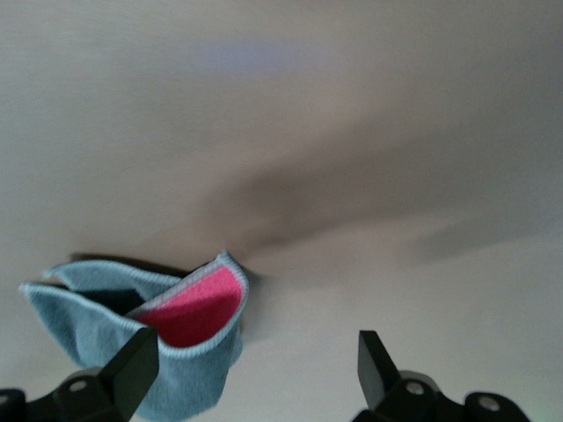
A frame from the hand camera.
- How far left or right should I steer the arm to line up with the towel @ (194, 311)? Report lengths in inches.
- left: 1.7 in
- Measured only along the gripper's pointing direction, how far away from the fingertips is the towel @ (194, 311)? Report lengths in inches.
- roughly 1.9 in
